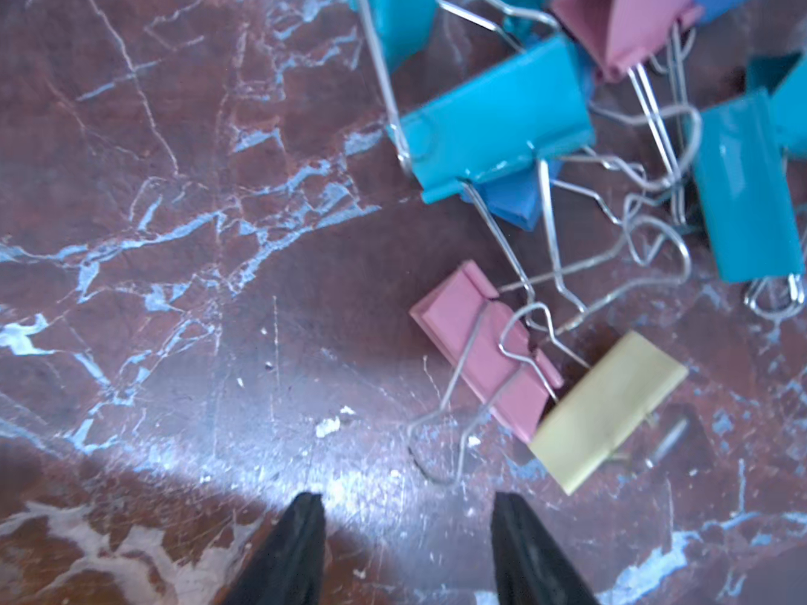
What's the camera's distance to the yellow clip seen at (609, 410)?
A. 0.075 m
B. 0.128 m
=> B
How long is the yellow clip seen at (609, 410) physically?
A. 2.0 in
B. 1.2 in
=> A
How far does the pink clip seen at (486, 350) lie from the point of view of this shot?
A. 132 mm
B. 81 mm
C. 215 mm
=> A
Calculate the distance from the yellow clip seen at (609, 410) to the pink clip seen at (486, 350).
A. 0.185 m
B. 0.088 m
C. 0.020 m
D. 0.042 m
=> D
